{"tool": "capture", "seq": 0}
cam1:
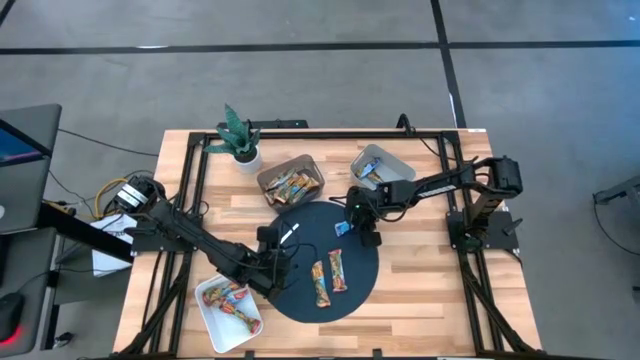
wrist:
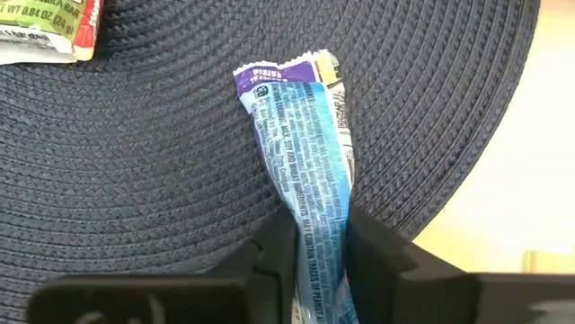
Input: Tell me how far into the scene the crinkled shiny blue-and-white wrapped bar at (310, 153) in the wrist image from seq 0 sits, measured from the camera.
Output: 9.4 centimeters
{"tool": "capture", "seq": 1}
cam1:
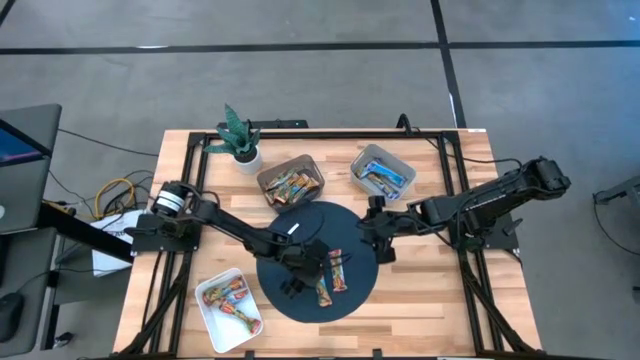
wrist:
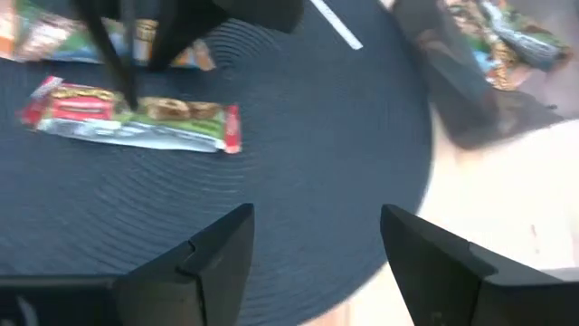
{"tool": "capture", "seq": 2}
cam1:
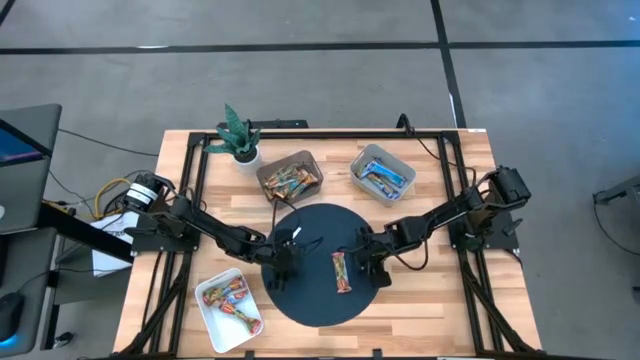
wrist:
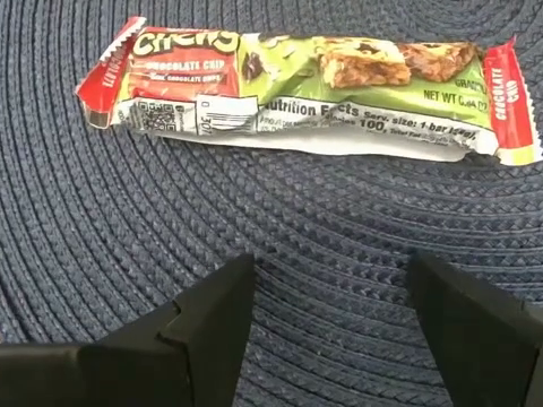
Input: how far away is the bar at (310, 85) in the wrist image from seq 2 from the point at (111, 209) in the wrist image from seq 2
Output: 7.5 centimeters
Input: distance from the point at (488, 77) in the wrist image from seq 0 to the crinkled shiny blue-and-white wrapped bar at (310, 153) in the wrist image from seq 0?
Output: 8.7 centimeters
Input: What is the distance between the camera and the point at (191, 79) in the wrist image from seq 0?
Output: 12.0 centimeters
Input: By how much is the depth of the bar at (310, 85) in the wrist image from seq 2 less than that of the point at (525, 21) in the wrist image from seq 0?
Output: 2.0 centimeters
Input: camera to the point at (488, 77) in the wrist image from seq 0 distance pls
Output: 12.1 centimeters
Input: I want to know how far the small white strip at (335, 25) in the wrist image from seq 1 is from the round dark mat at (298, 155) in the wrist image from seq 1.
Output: 14.2 centimeters
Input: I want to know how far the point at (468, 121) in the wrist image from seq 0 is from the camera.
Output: 12.0 centimeters
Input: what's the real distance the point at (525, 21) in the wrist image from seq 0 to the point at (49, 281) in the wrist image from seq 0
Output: 22.2 centimeters
